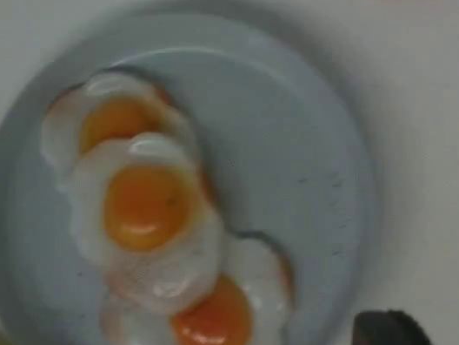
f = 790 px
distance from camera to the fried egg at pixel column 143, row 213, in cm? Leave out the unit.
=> 34.3
